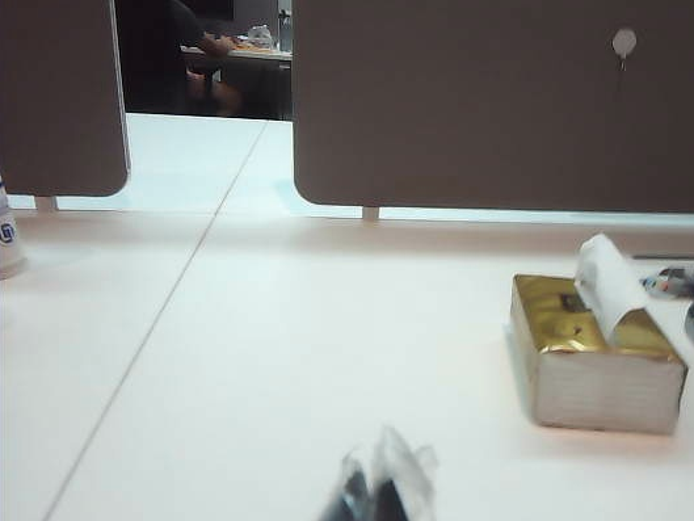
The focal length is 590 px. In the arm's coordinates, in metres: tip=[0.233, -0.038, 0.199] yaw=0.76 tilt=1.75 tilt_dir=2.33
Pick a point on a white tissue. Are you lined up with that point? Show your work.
White tissue: at (609, 288)
Going straight down, the gripper lands: below the picture
Offset right in the picture ≈ 0.141 m
Offset up in the picture ≈ 0.313 m
Picture right, in the arm's axes = (cos(yaw), sin(yaw)) = (cos(0.76), sin(0.76)) = (0.725, 0.689)
Picture up, in the arm's axes = (-sin(yaw), cos(yaw)) = (-0.689, 0.725)
Move = offset right × picture right + offset up × picture up = 0.141 × (0.725, 0.689) + 0.313 × (-0.689, 0.725) = (-0.113, 0.324) m
Target = tip + move = (0.233, -0.038) + (-0.113, 0.324) = (0.120, 0.286) m
Distance to move = √((-0.113)² + 0.324²) = 0.343 m
Lined up (within 0.02 m)? 0.343 ≥ 0.02, so no
